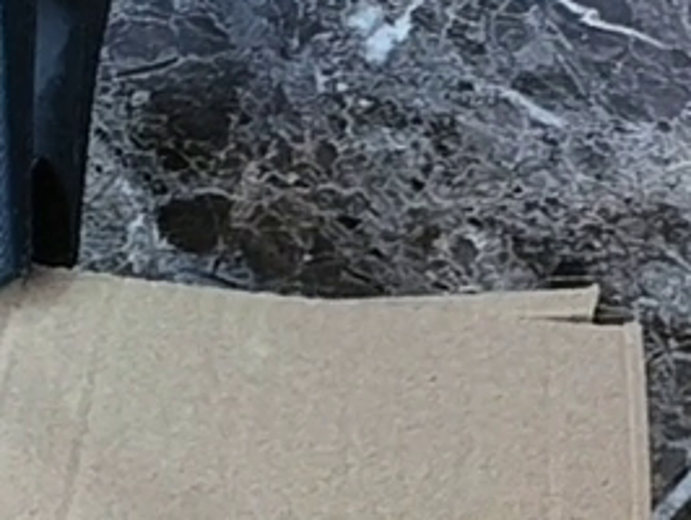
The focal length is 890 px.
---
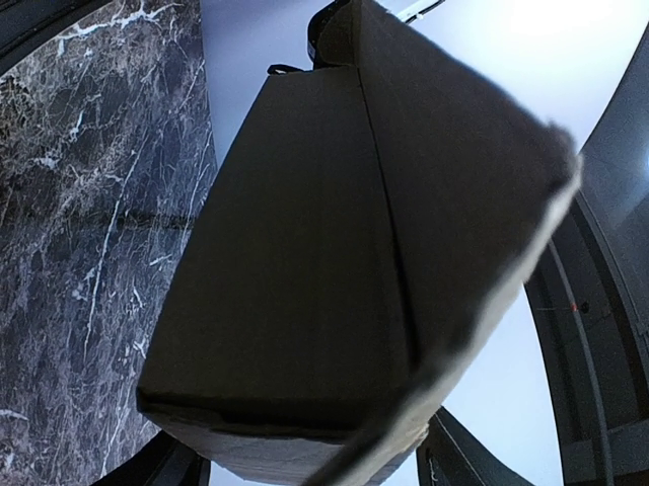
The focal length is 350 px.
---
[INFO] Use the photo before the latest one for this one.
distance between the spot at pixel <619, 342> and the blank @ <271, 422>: 5 cm
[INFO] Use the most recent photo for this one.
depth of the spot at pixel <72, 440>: 24 cm
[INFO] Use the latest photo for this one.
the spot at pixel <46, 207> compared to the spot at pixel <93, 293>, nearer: the spot at pixel <46, 207>
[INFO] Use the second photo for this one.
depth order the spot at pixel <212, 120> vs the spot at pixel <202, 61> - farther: the spot at pixel <212, 120>
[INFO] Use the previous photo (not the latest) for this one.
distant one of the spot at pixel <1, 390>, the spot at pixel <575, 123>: the spot at pixel <575, 123>
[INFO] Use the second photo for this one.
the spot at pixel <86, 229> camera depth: 28 cm
